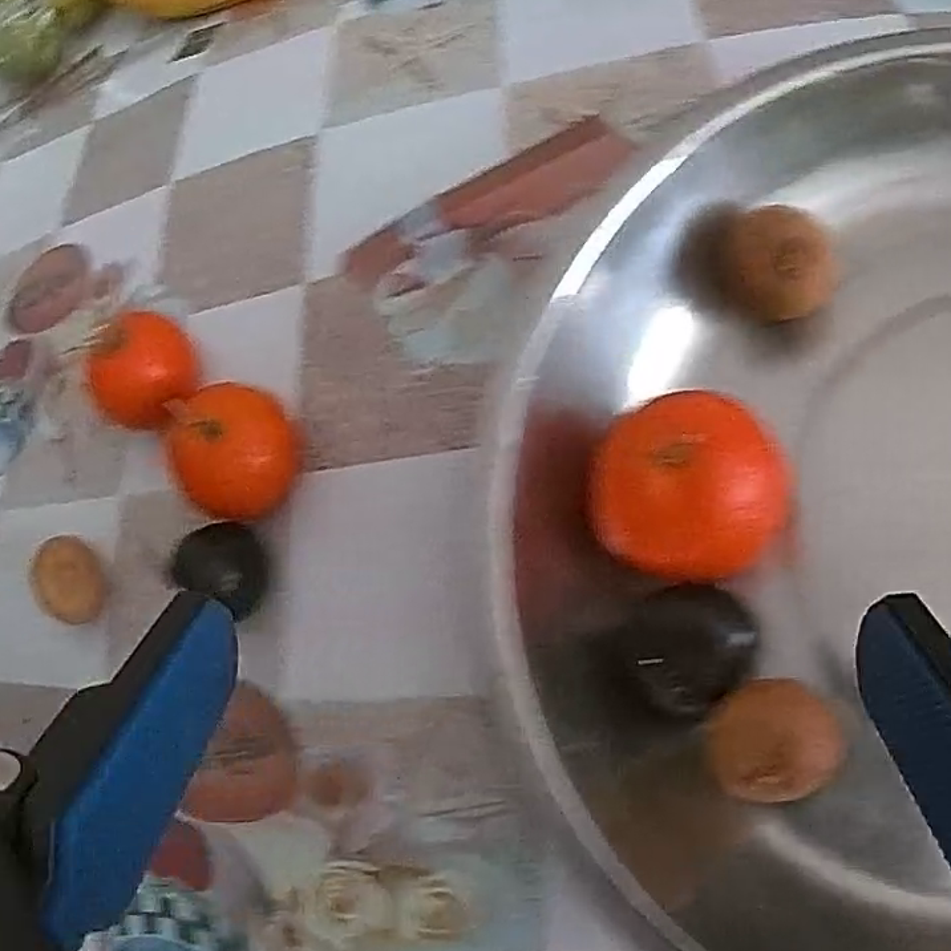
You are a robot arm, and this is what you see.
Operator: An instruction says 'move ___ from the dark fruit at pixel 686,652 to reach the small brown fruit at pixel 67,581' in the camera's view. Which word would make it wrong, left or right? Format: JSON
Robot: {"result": "right"}
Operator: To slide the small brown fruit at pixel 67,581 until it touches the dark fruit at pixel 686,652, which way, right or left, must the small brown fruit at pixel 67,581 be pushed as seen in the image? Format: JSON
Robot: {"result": "right"}
